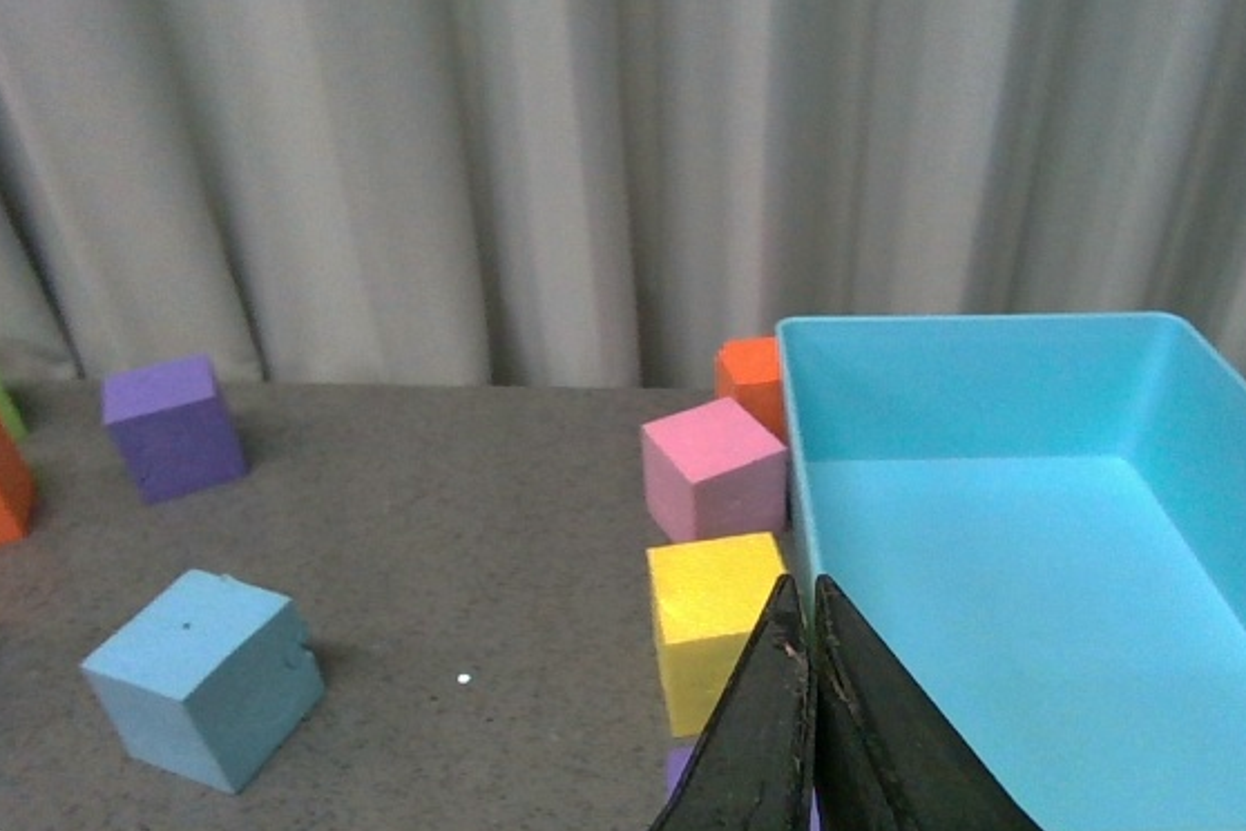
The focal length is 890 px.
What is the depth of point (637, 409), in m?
0.64
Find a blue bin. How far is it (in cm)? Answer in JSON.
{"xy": [1151, 606], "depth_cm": 46.7}
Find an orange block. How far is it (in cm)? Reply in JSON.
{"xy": [749, 367], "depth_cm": 55.4}
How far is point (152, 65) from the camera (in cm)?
55.4
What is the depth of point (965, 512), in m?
0.53
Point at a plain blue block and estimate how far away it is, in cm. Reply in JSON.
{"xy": [208, 677], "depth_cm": 35.7}
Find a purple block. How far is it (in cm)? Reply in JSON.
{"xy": [164, 412], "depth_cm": 52.6}
